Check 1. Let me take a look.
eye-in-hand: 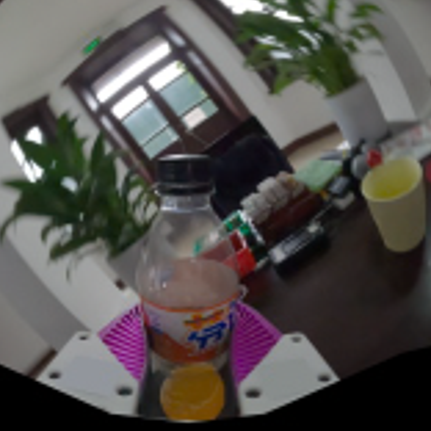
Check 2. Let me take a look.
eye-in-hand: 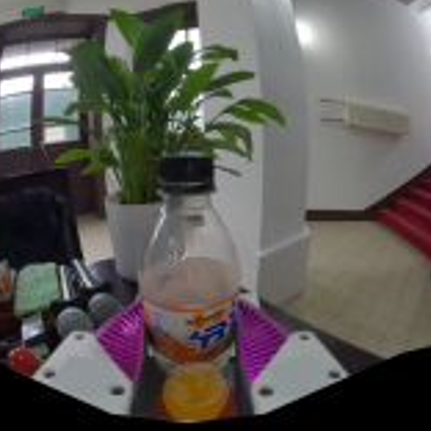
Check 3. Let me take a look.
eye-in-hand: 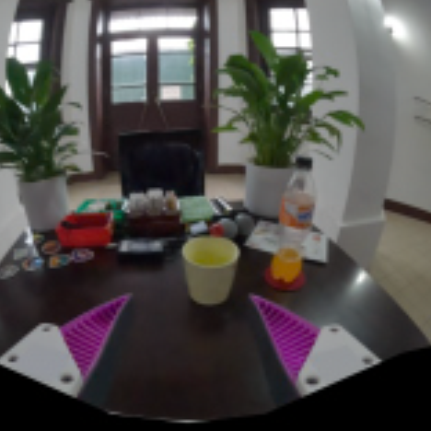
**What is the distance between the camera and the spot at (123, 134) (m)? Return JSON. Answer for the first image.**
{"estimate_m": 3.18}

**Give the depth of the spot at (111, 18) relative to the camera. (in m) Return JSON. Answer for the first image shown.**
{"estimate_m": 2.32}

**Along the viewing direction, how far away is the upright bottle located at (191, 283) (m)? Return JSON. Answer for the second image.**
{"estimate_m": 0.10}

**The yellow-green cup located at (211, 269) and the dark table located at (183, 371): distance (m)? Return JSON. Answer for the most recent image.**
{"estimate_m": 0.13}

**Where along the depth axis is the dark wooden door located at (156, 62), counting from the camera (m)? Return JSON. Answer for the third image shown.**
{"estimate_m": 2.95}

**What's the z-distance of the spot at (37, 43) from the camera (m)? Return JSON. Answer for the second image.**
{"estimate_m": 1.95}

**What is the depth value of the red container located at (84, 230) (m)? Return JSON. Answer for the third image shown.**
{"estimate_m": 0.45}

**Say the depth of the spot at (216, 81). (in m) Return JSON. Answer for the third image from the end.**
{"estimate_m": 3.00}

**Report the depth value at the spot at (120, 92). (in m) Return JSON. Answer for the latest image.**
{"estimate_m": 2.99}

